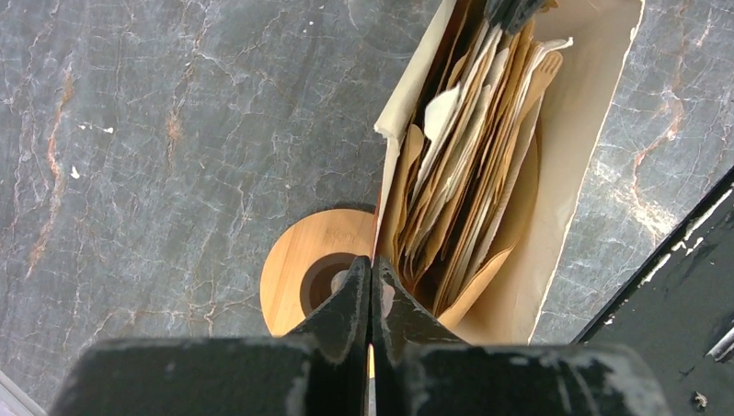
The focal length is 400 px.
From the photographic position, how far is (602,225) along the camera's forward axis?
268 millimetres

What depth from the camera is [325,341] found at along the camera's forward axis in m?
0.075

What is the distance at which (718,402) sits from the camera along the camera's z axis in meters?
0.255

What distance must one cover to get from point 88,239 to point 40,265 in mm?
53

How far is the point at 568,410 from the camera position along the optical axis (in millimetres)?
30

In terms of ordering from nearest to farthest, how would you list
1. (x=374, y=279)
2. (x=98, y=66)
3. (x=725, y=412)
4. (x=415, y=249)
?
(x=374, y=279), (x=415, y=249), (x=725, y=412), (x=98, y=66)

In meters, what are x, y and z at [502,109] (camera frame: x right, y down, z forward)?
(0.047, -0.034, 0.137)

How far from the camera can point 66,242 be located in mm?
336

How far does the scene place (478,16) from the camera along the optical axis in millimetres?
137

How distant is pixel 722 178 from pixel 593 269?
0.331 ft

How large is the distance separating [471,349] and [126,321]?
371mm

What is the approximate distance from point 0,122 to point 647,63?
1.652 feet

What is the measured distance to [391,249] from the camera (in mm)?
145

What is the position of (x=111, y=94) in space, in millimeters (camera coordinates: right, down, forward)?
(-205, -91, 324)

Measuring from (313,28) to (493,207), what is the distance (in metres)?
0.216

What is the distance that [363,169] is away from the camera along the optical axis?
29.3 centimetres

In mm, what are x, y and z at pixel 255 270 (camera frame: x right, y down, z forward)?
(-86, 48, 310)

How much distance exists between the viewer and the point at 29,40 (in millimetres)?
335

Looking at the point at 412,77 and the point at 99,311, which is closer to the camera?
the point at 412,77

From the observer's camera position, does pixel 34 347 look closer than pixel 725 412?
No

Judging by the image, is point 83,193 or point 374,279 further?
point 83,193

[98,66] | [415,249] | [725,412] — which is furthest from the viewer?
[98,66]

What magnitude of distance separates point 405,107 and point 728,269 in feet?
0.874
